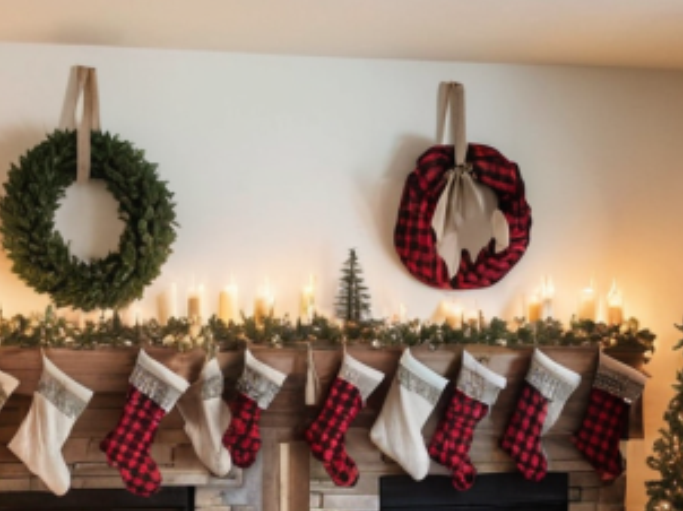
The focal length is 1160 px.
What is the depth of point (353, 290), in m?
4.641
